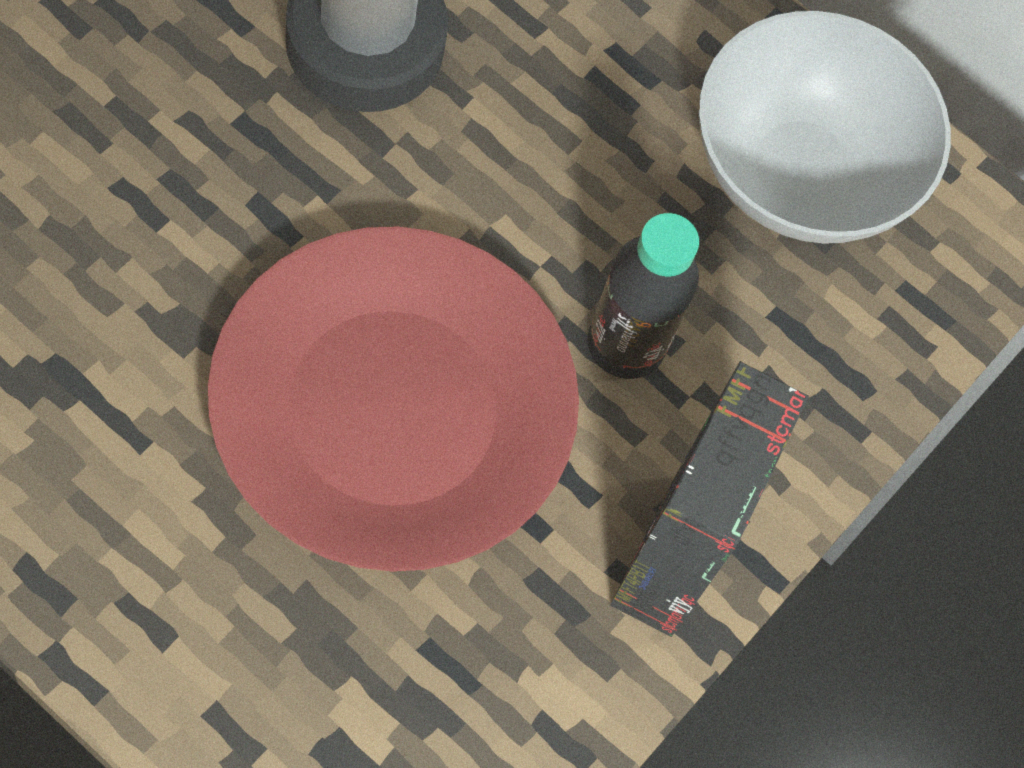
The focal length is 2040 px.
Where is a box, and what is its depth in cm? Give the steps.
Location: (710, 499)
Opposite edges: (672, 482), (748, 520)
Size in the image = sqrt((748 - 672)**2 + (520 - 482)**2) = 85 px
Actual size ~ 4.0 cm
Distance from the camera = focal length * actual size / size in the image = 2040 * 4.0 / 85 = 96.0 cm
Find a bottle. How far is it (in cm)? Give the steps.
Location: (645, 298)
Opposite edges: (607, 280), (686, 310)
Size in the image = sqrt((686 - 607)**2 + (310 - 280)**2) = 85 px
Actual size ~ 4.5 cm
Distance from the camera = focal length * actual size / size in the image = 2040 * 4.5 / 85 = 108.0 cm
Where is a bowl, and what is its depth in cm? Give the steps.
Location: (823, 126)
Opposite edges: (700, 127), (949, 127)
Size in the image = 949 - 700 = 249 px
Actual size ~ 14.5 cm
Distance from the camera = focal length * actual size / size in the image = 2040 * 14.5 / 249 = 118.8 cm
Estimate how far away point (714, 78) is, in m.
1.191
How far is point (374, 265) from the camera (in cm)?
115.7
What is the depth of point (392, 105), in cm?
120.5
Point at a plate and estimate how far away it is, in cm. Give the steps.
Location: (393, 398)
Opposite edges: (208, 399), (578, 399)
Size in the image = 578 - 208 = 370 px
Actual size ~ 20.3 cm
Distance from the camera = focal length * actual size / size in the image = 2040 * 20.3 / 370 = 111.9 cm
